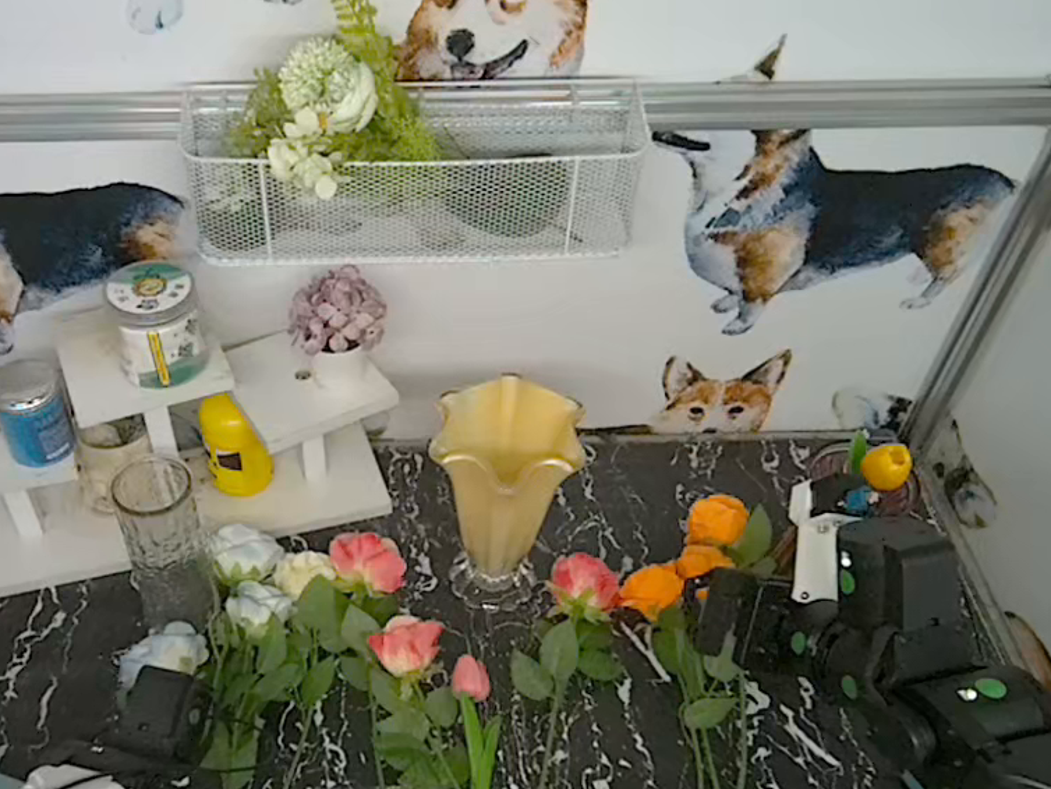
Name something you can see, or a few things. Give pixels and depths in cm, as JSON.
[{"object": "white tiered display shelf", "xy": [257, 439], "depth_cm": 105.5}, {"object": "blue tin can", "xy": [34, 404], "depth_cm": 94.7}, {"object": "small clear glass jar", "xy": [106, 446], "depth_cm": 111.5}]
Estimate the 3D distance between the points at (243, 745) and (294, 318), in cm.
41.1
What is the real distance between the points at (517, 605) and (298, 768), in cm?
28.7
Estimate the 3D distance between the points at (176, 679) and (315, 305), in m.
0.417
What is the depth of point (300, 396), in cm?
108.2
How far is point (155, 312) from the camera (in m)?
0.912
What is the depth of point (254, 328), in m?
1.155
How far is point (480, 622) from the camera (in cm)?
107.8
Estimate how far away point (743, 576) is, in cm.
74.3
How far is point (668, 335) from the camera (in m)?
1.186
